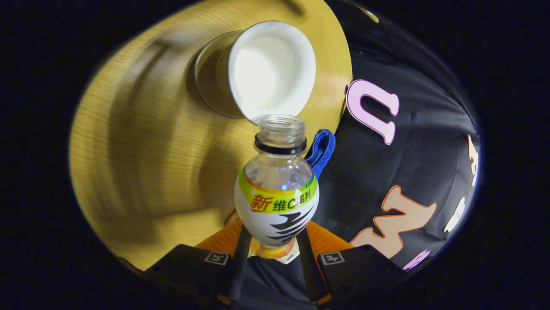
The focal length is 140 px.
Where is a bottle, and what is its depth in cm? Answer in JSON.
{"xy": [276, 197], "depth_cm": 7.5}
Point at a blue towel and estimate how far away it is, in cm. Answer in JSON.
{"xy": [323, 144], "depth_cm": 39.4}
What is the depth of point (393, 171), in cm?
42.9
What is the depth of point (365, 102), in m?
0.54
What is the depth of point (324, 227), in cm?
51.8
